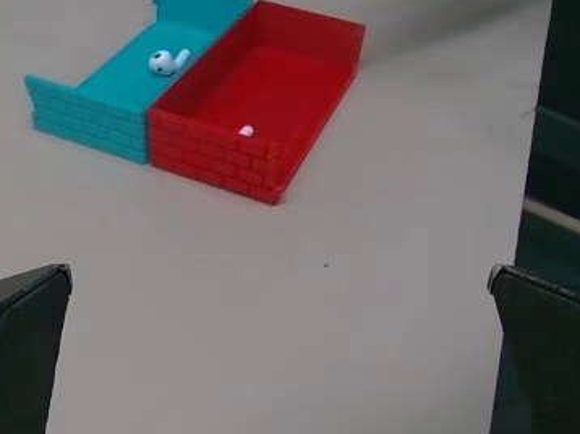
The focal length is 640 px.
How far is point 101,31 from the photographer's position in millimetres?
427

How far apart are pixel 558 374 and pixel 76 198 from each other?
0.258m

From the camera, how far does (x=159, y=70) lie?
1.248 feet

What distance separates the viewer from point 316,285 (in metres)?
0.278

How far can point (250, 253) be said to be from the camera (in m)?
0.289

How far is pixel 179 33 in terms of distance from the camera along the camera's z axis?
16.73 inches

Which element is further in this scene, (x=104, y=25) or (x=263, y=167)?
(x=104, y=25)

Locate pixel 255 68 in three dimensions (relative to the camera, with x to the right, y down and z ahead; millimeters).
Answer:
(-22, -92, 405)

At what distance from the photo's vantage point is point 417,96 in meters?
0.401

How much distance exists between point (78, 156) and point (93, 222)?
0.170 ft

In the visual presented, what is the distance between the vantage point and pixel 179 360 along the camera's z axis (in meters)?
0.241

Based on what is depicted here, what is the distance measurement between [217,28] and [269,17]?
3.6 centimetres

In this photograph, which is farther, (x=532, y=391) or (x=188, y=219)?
(x=188, y=219)

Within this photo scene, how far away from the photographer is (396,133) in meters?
0.370

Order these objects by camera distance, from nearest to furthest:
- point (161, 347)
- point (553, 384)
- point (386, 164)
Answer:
point (553, 384) → point (161, 347) → point (386, 164)

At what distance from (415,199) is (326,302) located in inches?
3.34

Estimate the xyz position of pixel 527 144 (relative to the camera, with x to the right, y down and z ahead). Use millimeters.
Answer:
(131, -40, 374)

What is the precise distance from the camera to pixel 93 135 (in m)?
0.325

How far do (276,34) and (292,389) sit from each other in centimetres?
25.7

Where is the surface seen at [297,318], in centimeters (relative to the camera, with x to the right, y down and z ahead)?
(0.3, 4.2, 26.4)

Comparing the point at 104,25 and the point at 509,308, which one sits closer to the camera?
the point at 509,308

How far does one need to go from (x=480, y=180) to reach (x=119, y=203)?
18.5 centimetres

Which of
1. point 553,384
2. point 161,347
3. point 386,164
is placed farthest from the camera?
point 386,164
